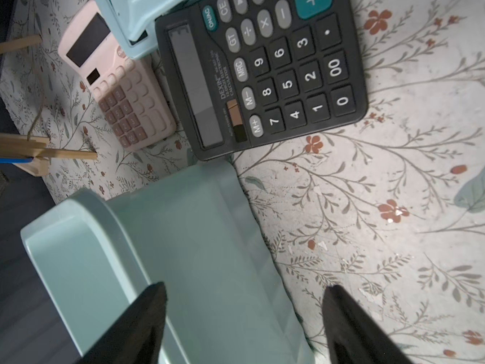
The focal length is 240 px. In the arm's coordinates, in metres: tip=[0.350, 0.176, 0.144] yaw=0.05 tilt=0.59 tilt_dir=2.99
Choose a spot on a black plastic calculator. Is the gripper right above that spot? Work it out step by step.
Black plastic calculator: at (263, 56)
Going straight down, the gripper lands at: (338, 174)
Offset right in the picture ≈ -0.059 m
Offset up in the picture ≈ 0.085 m
Picture right, in the arm's axes = (cos(yaw), sin(yaw)) = (cos(0.05), sin(0.05)) = (0.999, 0.050)
Picture up, in the arm's axes = (-sin(yaw), cos(yaw)) = (-0.050, 0.999)
Move = offset right · picture right + offset up · picture up = -0.059 · (0.999, 0.050) + 0.085 · (-0.050, 0.999) = (-0.063, 0.082) m
Target = tip + move = (0.350, 0.176) + (-0.063, 0.082) = (0.287, 0.258) m
Length of the move = √((-0.063)² + 0.082²) = 0.103 m
Lined up (within 0.02 m)? 0.103 ≥ 0.02, so no
